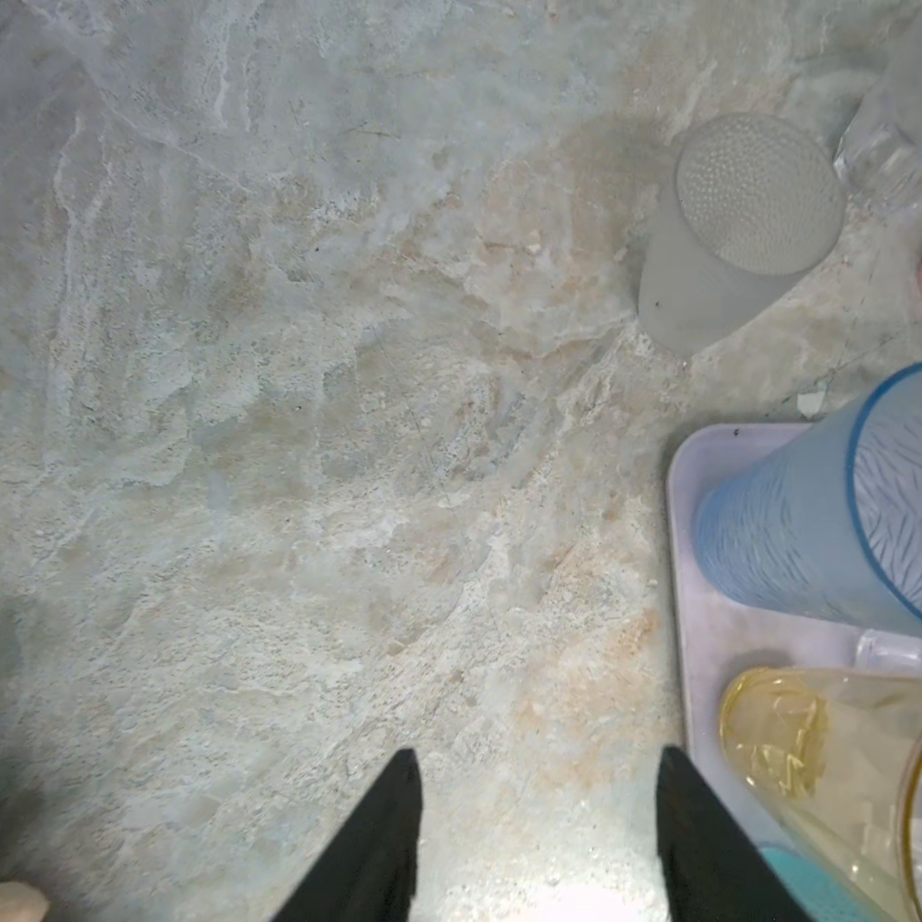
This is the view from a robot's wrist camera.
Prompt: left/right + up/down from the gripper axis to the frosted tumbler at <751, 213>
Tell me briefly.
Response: Move 95 millimetres right and 81 millimetres up.

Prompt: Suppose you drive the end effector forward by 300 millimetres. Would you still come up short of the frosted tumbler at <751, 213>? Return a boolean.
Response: false

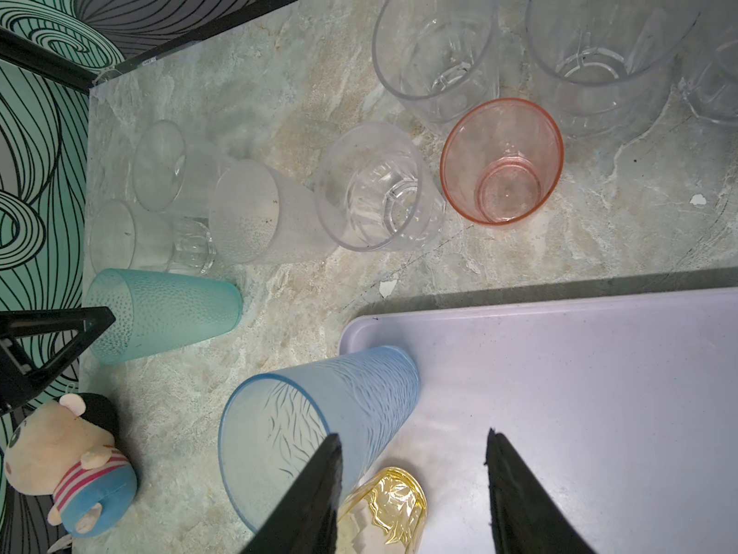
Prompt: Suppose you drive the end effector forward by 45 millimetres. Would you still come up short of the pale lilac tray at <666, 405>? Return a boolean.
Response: true

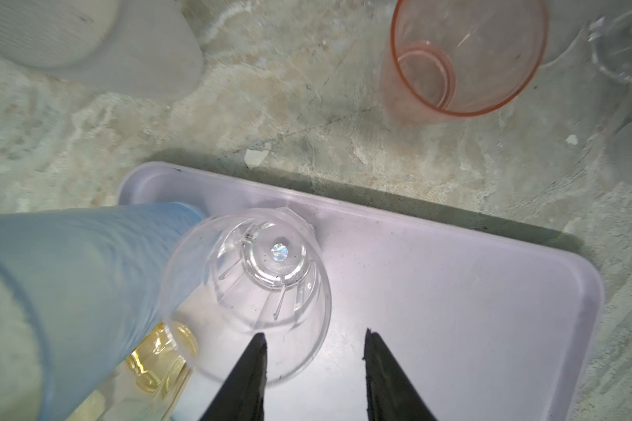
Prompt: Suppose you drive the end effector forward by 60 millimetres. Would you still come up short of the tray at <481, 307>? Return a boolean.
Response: true

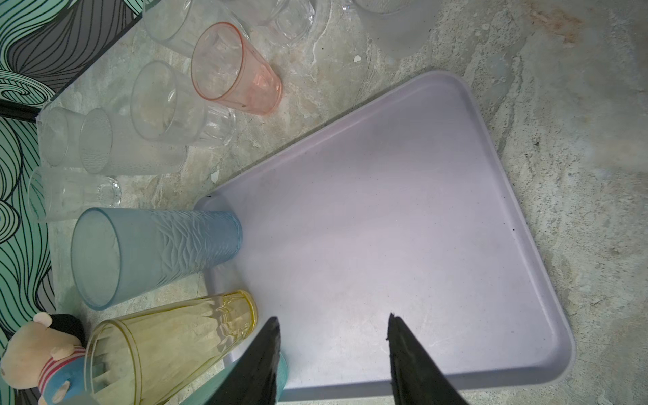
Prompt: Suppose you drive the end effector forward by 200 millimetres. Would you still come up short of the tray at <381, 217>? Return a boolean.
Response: false

